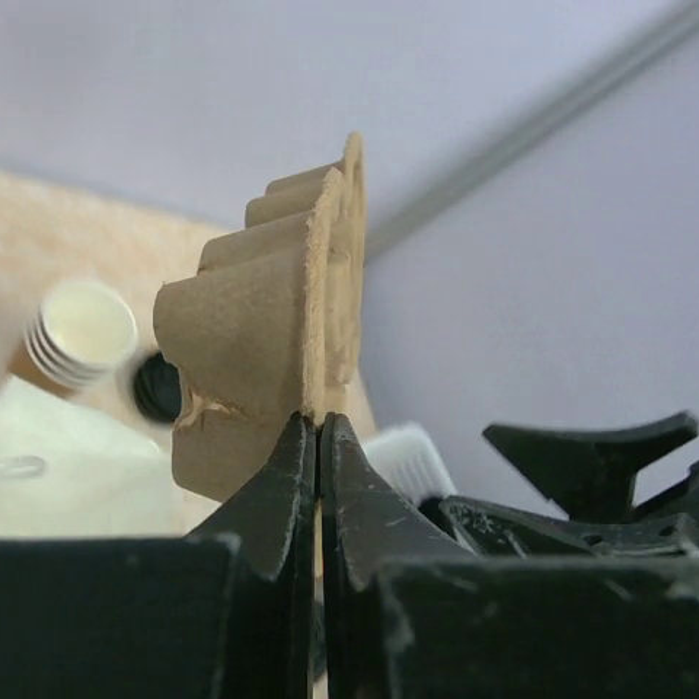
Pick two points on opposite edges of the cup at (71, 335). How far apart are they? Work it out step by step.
Real size: about 8.3 cm
Opposite edges: (36, 317), (124, 362)
Size in pixels = sqrt((124 - 36)^2 + (362 - 317)^2) = 99 px
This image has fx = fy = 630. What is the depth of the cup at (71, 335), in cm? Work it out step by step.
Distance from the camera = focal length * real size / size in pixels = 630 * 8.3 / 99 = 52.8 cm
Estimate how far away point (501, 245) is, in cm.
95.3
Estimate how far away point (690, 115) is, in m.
0.782
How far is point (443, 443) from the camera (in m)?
1.002
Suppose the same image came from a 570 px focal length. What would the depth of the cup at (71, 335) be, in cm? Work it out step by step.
Distance from the camera = focal length * real size / size in pixels = 570 * 8.3 / 99 = 47.8 cm
